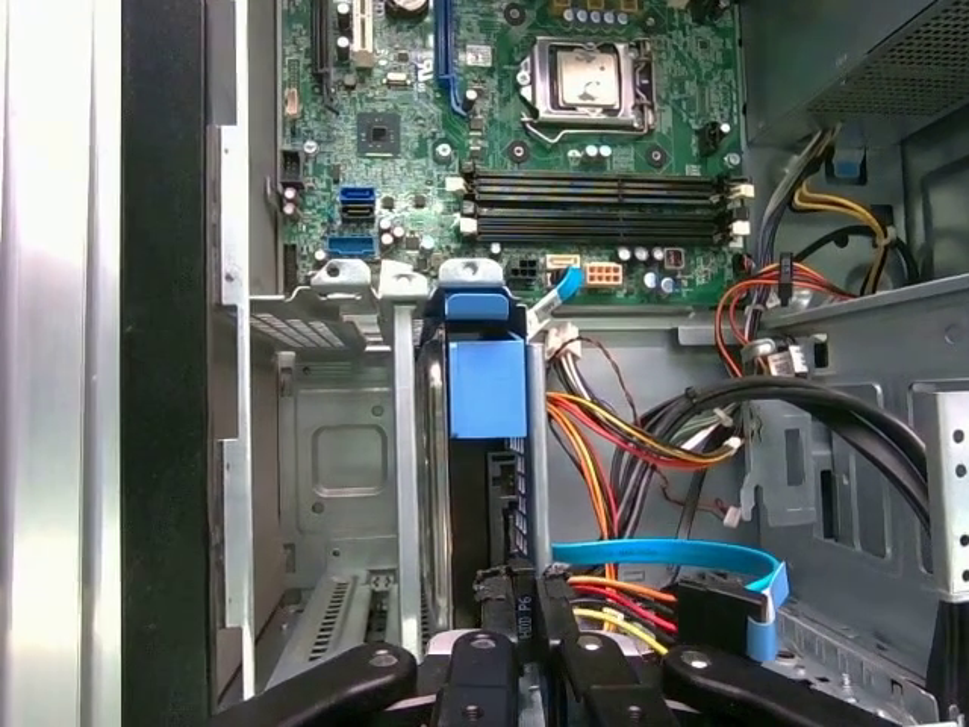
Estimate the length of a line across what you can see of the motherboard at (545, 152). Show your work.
Real size: about 24.7 cm
Edges: (280, 152), (739, 152)
Size in pixels = 739 - 280 = 459 px
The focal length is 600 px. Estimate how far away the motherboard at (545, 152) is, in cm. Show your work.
Distance from the camera = focal length * real size / size in pixels = 600 * 24.7 / 459 = 32.3 cm
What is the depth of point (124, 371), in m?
0.14
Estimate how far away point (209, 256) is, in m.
0.14
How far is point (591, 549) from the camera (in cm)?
21.5
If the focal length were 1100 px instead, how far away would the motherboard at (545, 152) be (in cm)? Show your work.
Distance from the camera = focal length * real size / size in pixels = 1100 * 24.7 / 459 = 59.2 cm
